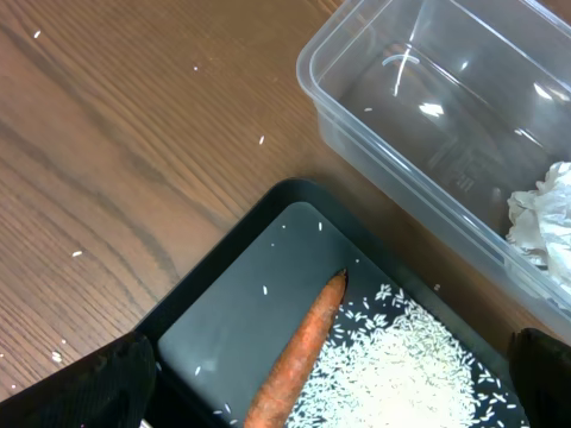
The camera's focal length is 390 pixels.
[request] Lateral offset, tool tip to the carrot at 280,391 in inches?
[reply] Left by 1.3 in.
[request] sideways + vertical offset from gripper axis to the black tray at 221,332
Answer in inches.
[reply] Left by 3.1 in, then down by 5.2 in.
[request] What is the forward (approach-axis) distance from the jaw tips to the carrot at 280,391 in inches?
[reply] 4.4 in.
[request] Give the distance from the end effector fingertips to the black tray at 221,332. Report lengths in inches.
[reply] 8.4 in.
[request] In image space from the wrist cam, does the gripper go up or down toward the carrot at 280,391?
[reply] Down.
